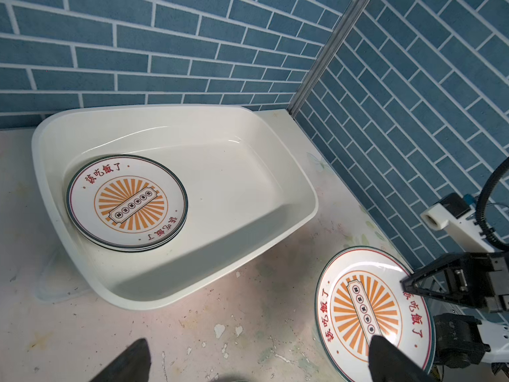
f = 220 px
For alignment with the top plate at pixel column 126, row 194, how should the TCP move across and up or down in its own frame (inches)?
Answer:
left: 8.8 inches, then down: 2.0 inches
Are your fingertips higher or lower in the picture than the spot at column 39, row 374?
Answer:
higher
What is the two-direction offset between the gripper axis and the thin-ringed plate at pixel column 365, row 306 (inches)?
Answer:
right: 5.9 inches, then down: 5.9 inches
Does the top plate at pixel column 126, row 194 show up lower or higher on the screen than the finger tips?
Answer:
higher
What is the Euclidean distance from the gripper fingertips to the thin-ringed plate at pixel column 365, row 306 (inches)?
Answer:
10.4 inches
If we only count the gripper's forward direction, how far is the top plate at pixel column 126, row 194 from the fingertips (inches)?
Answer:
11.9 inches
